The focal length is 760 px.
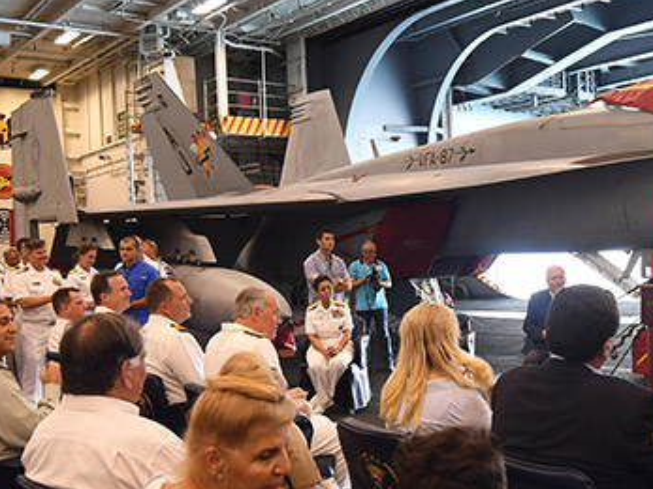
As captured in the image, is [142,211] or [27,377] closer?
[27,377]

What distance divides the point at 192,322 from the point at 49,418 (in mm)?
6141

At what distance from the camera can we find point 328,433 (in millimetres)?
3654

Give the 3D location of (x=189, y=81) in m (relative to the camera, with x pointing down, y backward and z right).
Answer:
(-3.68, -16.99, -3.14)

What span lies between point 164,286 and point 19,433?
1354 mm

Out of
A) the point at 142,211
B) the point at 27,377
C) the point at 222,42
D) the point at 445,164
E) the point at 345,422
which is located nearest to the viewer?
the point at 345,422

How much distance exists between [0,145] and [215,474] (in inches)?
789

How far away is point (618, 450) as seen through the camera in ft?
6.94

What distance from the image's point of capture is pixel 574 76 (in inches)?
742

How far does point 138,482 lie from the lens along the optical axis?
6.73 ft

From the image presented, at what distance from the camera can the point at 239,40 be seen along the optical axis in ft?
53.1

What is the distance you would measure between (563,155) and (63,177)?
6660 mm

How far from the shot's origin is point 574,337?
2307 mm

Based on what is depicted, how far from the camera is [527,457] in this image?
2239 mm

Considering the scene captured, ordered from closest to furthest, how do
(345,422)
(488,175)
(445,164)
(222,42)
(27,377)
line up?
(345,422)
(27,377)
(488,175)
(445,164)
(222,42)

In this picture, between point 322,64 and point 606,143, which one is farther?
point 322,64

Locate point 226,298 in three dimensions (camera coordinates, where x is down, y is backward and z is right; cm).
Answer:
(54, -759, -102)

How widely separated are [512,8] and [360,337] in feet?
30.4

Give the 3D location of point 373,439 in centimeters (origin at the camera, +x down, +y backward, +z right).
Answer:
(61, -240, 14)

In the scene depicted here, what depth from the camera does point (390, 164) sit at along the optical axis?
9793 mm

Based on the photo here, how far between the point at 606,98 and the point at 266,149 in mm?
11171

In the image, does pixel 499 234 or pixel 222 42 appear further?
pixel 222 42

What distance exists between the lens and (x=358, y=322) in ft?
24.6
